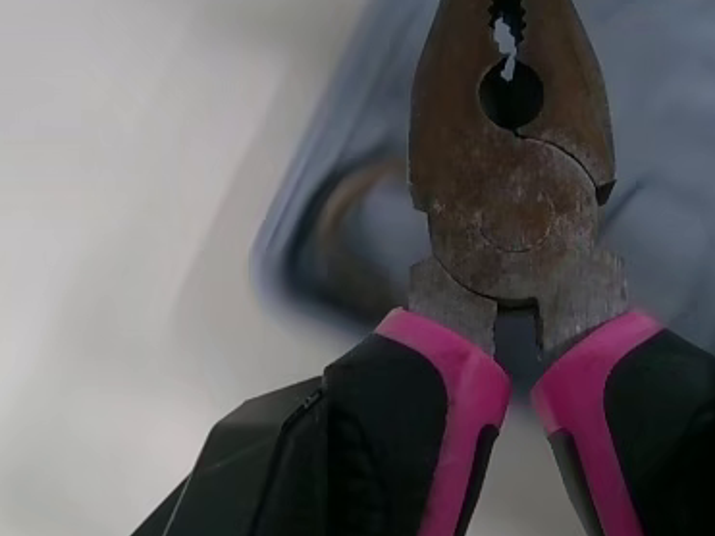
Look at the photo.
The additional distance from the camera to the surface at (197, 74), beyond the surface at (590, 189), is 101 millimeters.
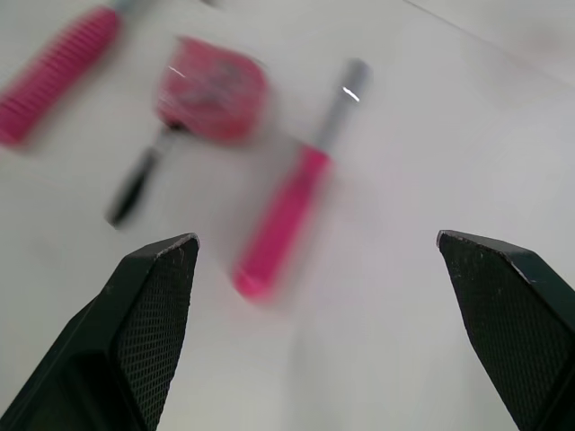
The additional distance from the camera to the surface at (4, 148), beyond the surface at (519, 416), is 110 millimeters.
